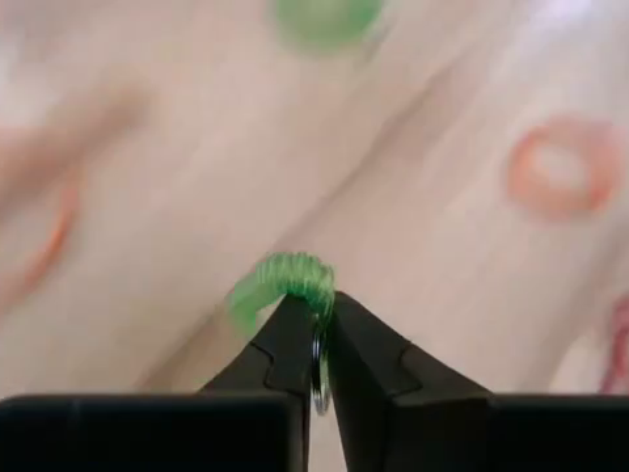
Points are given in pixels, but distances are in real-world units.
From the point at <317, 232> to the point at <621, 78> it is 0.220 meters.
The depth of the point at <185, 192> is 0.158 meters.
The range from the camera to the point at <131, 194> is 0.151 meters.
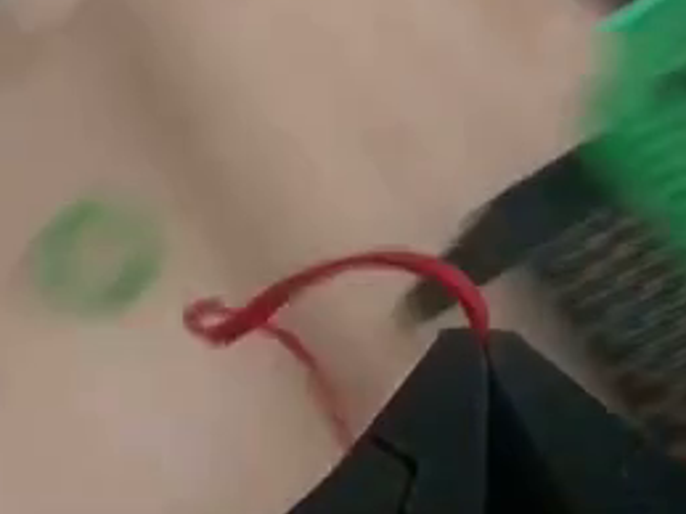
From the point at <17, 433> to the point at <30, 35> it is 0.192 meters.
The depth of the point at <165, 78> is 0.434 meters.
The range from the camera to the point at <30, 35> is 0.430 meters.
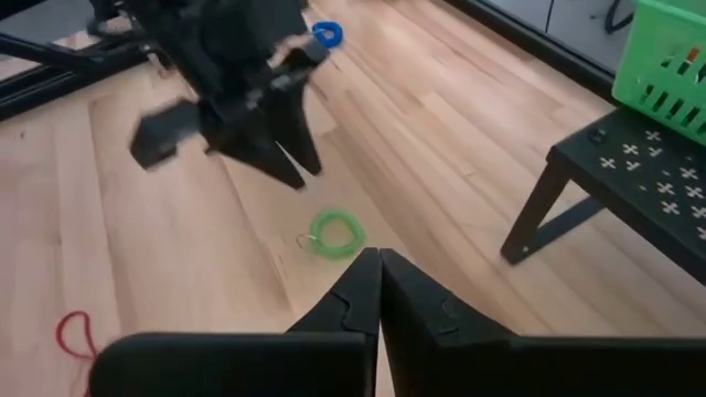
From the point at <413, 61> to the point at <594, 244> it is 0.298 meters.
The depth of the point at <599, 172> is 0.175 meters.
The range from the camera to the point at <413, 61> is 0.459 meters.
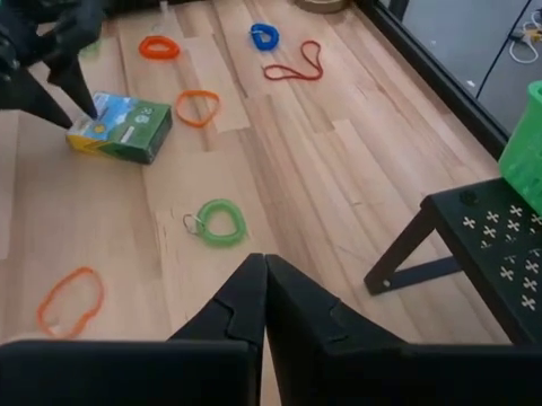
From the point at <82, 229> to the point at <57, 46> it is 0.170 meters.
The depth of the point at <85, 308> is 0.301 meters.
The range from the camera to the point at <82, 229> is 0.343 meters.
